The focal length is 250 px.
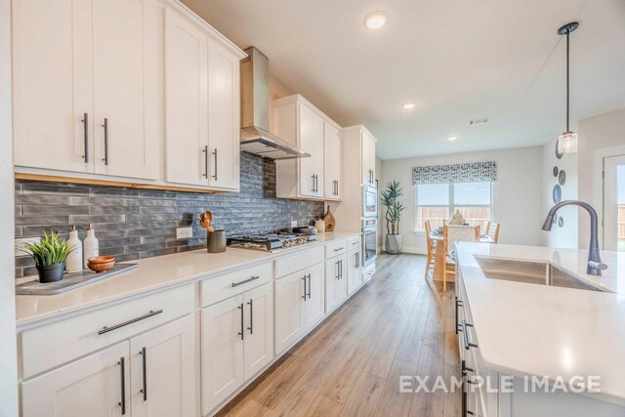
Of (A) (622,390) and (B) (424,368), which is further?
(B) (424,368)

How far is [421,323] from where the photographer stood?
8.61ft

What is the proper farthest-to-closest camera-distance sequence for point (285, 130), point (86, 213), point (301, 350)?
point (285, 130)
point (301, 350)
point (86, 213)

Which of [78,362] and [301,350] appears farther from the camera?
[301,350]

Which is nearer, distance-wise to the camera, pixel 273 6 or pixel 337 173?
pixel 273 6

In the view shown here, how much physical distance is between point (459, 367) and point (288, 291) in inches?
55.9

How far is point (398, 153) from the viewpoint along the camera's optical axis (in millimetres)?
6469

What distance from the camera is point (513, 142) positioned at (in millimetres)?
5383

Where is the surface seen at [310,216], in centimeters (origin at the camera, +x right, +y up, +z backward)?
(-4, -11, -368)

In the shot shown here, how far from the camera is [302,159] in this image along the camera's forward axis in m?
2.85

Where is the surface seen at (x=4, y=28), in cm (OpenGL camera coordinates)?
(-90, 52, -73)

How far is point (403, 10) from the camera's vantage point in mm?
1831

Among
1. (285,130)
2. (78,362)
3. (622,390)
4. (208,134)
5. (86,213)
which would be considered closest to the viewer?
(622,390)

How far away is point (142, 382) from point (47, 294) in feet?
1.72

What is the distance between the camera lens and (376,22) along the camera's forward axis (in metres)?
1.95

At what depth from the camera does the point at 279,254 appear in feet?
6.29

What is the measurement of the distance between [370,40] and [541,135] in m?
4.84

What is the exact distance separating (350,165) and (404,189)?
12.4ft

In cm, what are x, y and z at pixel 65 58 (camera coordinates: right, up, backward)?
(-108, 66, -109)

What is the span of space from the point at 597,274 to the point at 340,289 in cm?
214

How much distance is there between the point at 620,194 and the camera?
3.63 m

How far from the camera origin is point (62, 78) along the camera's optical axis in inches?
42.5

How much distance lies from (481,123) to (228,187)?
4.40 metres
